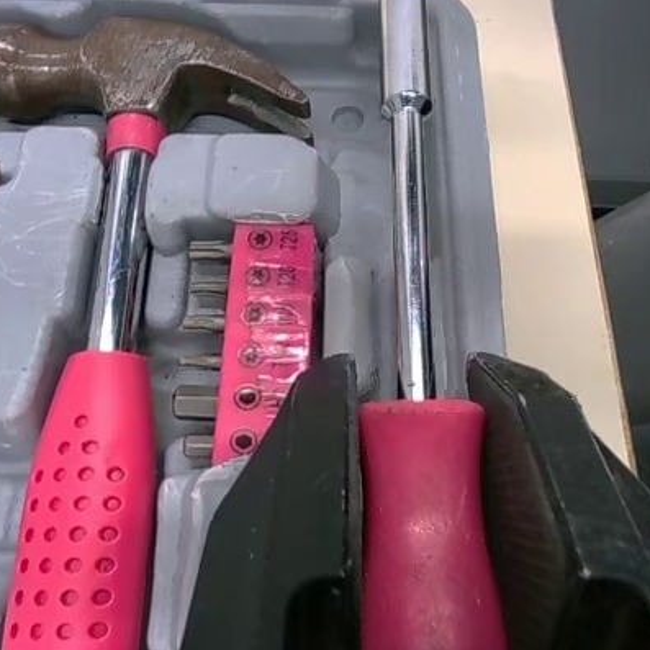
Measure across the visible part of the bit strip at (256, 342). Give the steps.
Physical span: about 1.7 cm
Endpoints: (222, 340), (314, 348)
Span in the image = sqrt((314 - 222)^2 + (348 - 340)^2) = 92 px
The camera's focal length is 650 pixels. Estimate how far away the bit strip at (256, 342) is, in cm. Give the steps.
Depth = focal length * physical span / span in the image = 650 * 1.7 / 92 = 12.0 cm
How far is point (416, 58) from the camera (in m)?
0.121
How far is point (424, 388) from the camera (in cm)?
9.7
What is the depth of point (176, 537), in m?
0.105
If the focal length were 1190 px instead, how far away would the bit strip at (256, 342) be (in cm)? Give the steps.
Depth = focal length * physical span / span in the image = 1190 * 1.7 / 92 = 22.0 cm
